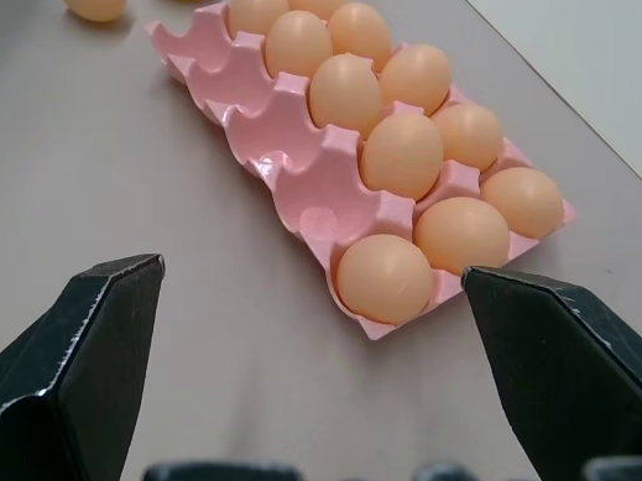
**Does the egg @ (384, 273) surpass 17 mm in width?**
yes

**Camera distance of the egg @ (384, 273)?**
196 mm

